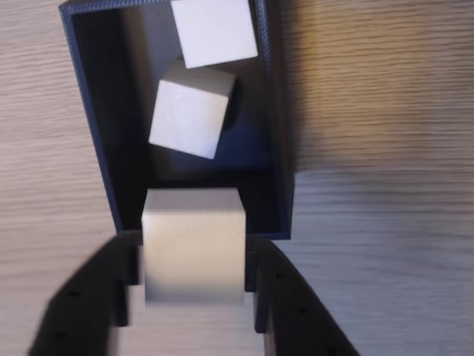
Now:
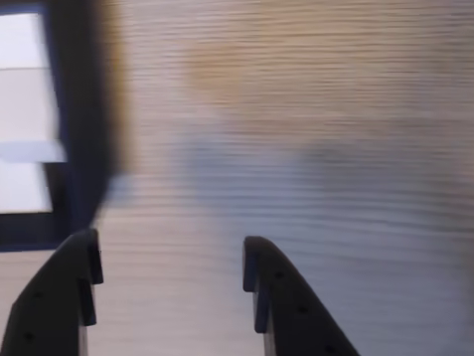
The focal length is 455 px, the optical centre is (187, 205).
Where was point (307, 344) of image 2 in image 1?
on the gripper
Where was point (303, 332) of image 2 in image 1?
on the gripper
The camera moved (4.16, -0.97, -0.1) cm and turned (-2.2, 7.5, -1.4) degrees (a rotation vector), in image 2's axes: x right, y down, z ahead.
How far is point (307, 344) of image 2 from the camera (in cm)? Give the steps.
In image 1: it moves with the camera, so can't triangulate
Depth ≈ 8.5 cm
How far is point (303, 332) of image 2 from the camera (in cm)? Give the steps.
In image 1: it moves with the camera, so can't triangulate
Depth ≈ 8.8 cm
